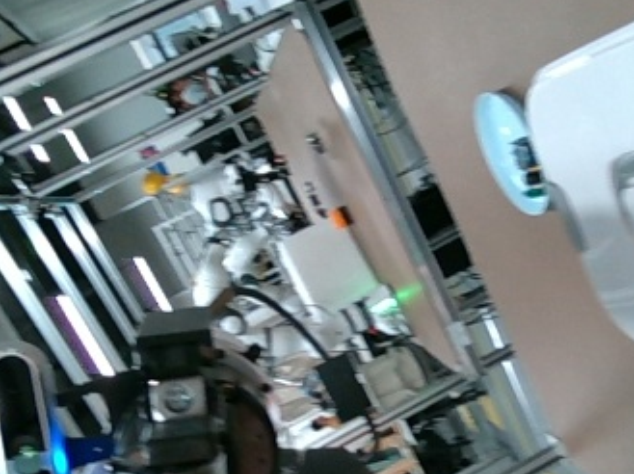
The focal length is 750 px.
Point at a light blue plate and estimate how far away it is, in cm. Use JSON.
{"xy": [501, 126], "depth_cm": 103.2}
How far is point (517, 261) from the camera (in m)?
1.315
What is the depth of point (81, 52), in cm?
132.3
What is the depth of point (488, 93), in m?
1.027
